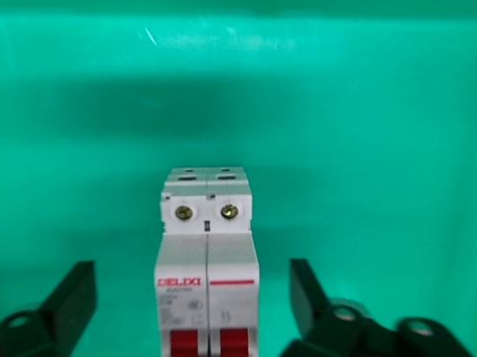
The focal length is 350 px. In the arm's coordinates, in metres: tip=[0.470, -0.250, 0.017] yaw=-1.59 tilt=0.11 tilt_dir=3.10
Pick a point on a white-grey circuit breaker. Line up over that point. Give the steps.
White-grey circuit breaker: pixel (207, 270)
Where the gripper would land: (192, 268)
Gap right in the picture ≈ 0.008 m
Gap up in the picture ≈ 0.023 m
Picture right, in the arm's axes = (cos(yaw), sin(yaw)) = (cos(-1.59), sin(-1.59)) = (-0.019, -1.000)
Picture up, in the arm's axes = (-sin(yaw), cos(yaw)) = (1.000, -0.019)
Move = gap right · picture right + gap up · picture up = 0.008 · (-0.019, -1.000) + 0.023 · (1.000, -0.019) = (0.023, -0.008) m
Goal = tip + move = (0.470, -0.250) + (0.023, -0.008) = (0.493, -0.258) m
Distance to move = √(0.023² + (-0.008)²) = 0.024 m
Already lined up (within 0.02 m)? 0.024 ≥ 0.02, so no
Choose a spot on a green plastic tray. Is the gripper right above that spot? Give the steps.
Green plastic tray: pixel (359, 102)
Where the gripper would land: (192, 268)
Gap right in the picture ≈ 0.081 m
Gap up in the picture ≈ 0.074 m
Picture right, in the arm's axes = (cos(yaw), sin(yaw)) = (cos(-1.59), sin(-1.59)) = (-0.019, -1.000)
Picture up, in the arm's axes = (-sin(yaw), cos(yaw)) = (1.000, -0.019)
Move = gap right · picture right + gap up · picture up = 0.081 · (-0.019, -1.000) + 0.074 · (1.000, -0.019) = (0.072, -0.082) m
Goal = tip + move = (0.470, -0.250) + (0.072, -0.082) = (0.542, -0.332) m
Distance to move = √(0.072² + (-0.082)²) = 0.109 m
Lined up (within 0.02 m)? 0.109 ≥ 0.02, so no
